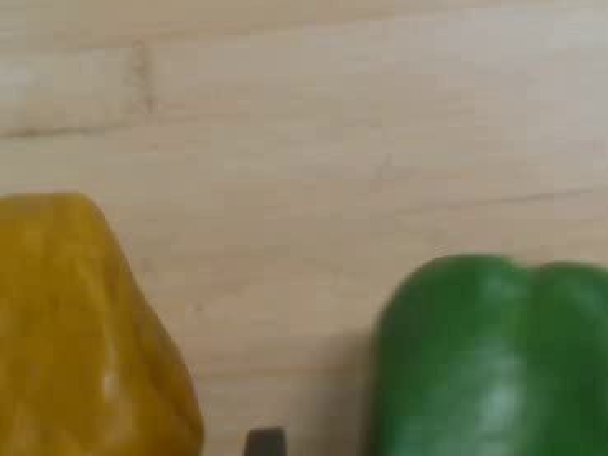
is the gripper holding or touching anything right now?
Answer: Nothing that can be seen
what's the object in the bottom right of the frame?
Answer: A green bell pepper
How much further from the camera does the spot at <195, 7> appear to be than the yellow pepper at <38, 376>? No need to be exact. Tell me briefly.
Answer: Something like 0.08 metres.
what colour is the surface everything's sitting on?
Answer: It's a light tan wood colour.
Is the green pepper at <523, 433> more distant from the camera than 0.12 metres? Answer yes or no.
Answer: Yes
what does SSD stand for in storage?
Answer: Solid-state drive
